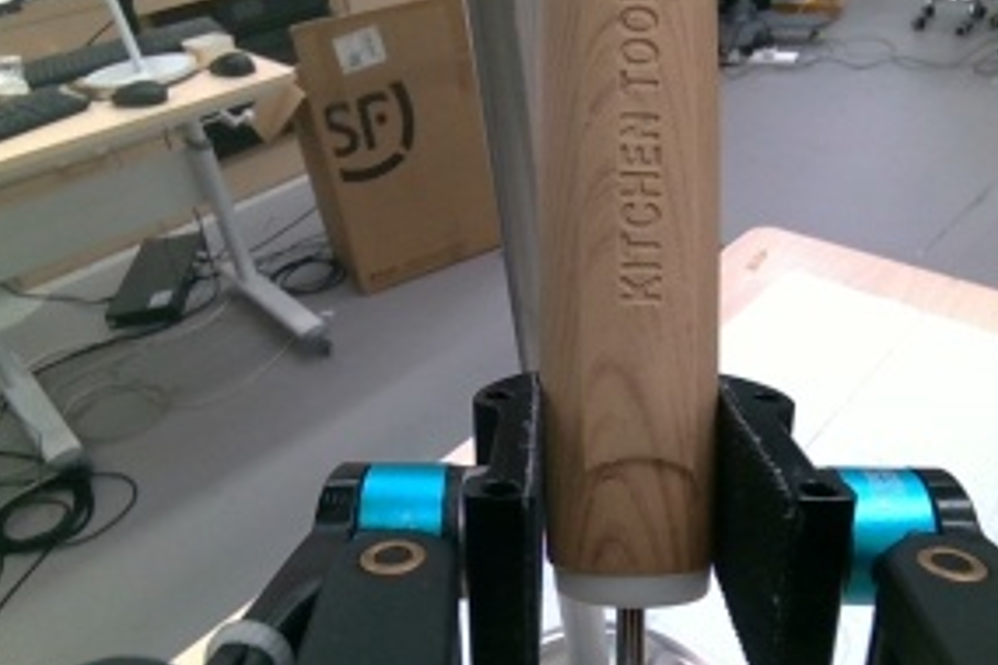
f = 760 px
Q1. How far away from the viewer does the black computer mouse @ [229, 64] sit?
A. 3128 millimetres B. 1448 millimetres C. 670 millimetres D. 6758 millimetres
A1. B.

